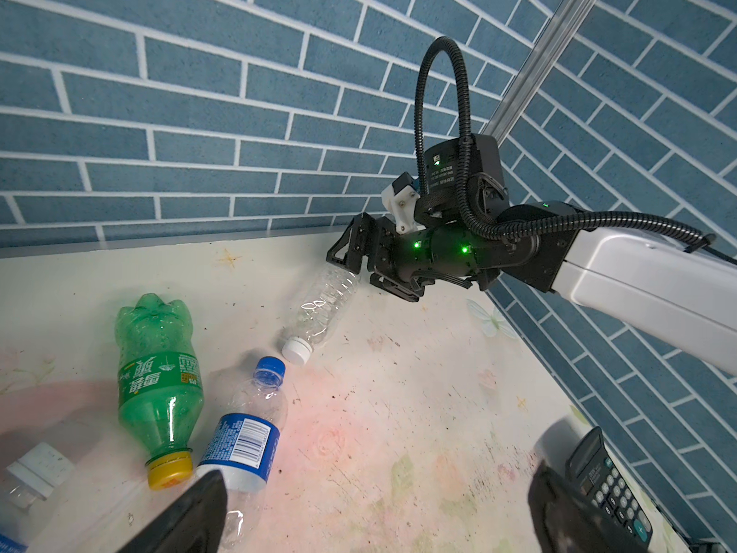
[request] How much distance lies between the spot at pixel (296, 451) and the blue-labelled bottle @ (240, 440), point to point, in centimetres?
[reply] I get 8.3 cm.
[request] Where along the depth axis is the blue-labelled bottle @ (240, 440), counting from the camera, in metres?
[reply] 0.255 m, roughly.
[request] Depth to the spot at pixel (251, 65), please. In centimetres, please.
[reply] I'd say 36.2 cm.
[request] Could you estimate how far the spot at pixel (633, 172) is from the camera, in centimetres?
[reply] Depth: 49.1 cm.
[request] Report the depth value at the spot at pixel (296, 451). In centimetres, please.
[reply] I'd say 31.7 cm.
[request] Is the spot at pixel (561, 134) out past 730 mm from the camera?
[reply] no
